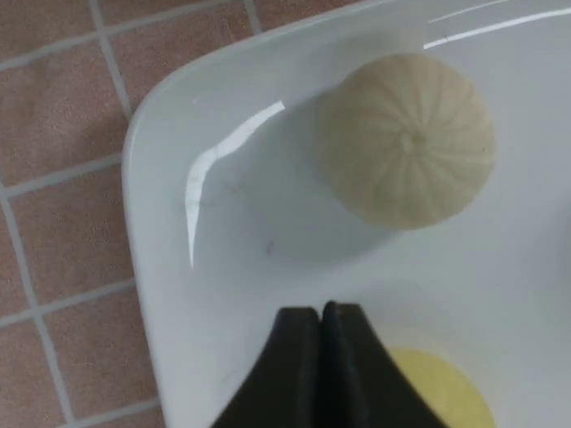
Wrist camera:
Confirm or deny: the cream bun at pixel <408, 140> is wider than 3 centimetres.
Yes.
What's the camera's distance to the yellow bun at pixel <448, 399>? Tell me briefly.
Looks like 20.1 centimetres.
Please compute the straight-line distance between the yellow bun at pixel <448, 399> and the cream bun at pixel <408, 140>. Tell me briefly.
Best guess: 7.2 centimetres.
